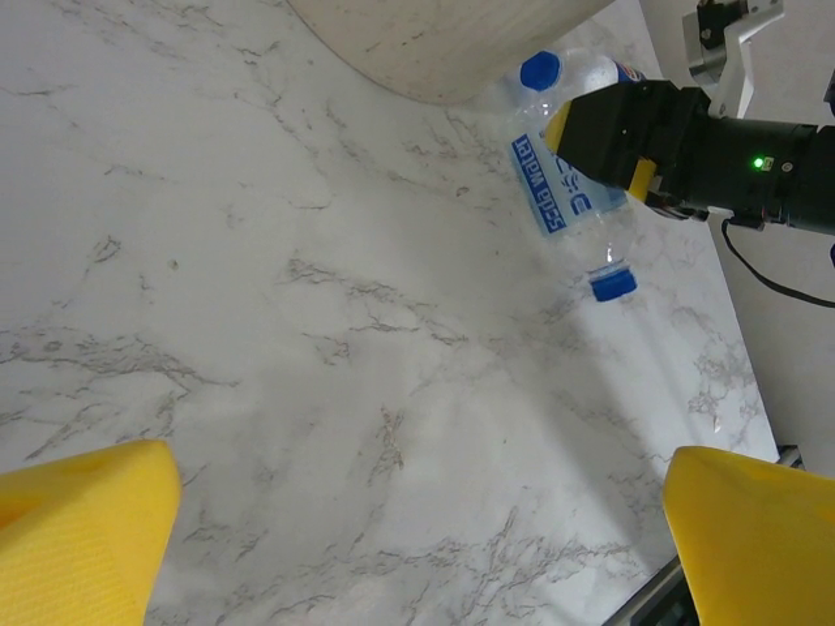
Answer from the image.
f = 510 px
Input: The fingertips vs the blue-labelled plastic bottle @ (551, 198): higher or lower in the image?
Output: The fingertips are lower in the image.
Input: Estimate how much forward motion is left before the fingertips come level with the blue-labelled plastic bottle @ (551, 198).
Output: In the pointing direction, the distance still to close between the jaws and the blue-labelled plastic bottle @ (551, 198) is 12.2 inches.
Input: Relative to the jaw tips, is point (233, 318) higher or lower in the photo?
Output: Point (233, 318) is higher in the photo.
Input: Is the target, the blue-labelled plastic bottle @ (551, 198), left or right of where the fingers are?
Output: The blue-labelled plastic bottle @ (551, 198) is positioned to the gripper's right.
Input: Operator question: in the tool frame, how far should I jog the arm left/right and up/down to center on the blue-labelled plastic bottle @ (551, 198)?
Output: The in-plane displacement from the gripper axis to the blue-labelled plastic bottle @ (551, 198) amounts to 3.8 inches to the right and 1.7 inches down.
